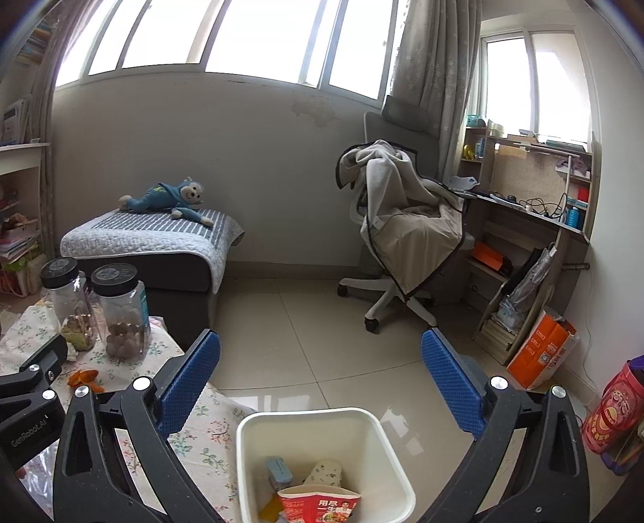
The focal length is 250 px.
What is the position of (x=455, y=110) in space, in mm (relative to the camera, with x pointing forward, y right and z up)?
(1121, 796, 910)

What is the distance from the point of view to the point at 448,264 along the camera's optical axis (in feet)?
4.38

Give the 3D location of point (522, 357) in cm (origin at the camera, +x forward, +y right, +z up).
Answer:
(78.1, 89.4, -41.9)

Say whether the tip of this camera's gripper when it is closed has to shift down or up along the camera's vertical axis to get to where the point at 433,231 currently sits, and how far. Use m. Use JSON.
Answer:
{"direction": "up", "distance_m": 0.153}

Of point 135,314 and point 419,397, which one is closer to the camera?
point 135,314

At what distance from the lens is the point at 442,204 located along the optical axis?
1020 millimetres

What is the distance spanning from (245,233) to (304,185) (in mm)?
397

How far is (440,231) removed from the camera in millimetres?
848

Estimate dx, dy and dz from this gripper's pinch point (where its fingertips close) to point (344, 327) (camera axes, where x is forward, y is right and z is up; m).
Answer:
(0.932, 0.094, -0.243)

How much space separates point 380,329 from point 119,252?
105.3 cm

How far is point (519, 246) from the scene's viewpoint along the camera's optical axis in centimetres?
107.9

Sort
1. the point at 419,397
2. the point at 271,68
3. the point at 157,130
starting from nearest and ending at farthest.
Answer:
the point at 419,397, the point at 157,130, the point at 271,68

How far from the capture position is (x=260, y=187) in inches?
46.37

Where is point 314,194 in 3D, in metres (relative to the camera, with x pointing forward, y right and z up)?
(1.290, -0.044, 0.363)

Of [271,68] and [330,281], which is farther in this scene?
[330,281]

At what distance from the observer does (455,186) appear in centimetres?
130.7

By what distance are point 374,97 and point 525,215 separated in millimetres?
1125

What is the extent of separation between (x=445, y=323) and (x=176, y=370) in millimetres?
1394

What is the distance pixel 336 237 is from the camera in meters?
1.44

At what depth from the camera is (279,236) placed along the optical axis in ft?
4.31

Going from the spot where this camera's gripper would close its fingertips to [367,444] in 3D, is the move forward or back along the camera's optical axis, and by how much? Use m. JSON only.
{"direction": "forward", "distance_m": 0.205}

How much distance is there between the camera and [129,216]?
0.71 metres

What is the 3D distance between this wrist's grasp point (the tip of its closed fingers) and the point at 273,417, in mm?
288

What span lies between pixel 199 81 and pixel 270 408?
1386 mm

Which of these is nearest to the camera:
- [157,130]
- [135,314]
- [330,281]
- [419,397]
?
[135,314]

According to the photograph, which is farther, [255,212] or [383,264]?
[255,212]

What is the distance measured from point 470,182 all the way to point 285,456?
1.62m
